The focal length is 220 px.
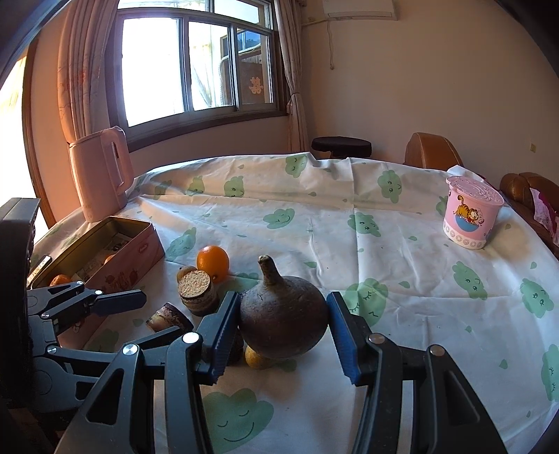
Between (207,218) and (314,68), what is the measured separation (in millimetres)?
2520

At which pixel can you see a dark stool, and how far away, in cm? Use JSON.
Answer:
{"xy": [341, 145], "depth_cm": 175.4}

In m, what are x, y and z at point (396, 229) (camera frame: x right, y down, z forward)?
(0.163, -0.016, 0.275)

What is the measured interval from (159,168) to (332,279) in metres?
0.513

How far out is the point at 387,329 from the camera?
0.502ft

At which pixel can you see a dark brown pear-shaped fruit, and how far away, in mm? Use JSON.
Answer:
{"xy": [283, 325], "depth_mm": 92}

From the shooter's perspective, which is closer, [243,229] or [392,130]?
[243,229]

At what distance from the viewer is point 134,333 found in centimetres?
15.5

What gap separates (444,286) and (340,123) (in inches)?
95.09

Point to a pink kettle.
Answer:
(101, 175)

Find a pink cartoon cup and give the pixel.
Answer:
(472,217)

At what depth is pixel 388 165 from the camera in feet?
1.142

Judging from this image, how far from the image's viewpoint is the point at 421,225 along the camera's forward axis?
28.1 cm

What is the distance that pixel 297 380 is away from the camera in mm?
127

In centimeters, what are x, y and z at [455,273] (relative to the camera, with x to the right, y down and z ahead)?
(20.9, 3.9, 19.3)

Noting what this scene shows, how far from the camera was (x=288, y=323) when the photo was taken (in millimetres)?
93

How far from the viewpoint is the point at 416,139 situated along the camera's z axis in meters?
1.086

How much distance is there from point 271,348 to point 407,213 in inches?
12.52

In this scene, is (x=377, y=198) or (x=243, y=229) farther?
(x=377, y=198)

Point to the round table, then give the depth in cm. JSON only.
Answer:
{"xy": [384, 279], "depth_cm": 19.7}

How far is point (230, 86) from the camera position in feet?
4.844

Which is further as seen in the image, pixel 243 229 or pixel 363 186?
pixel 363 186
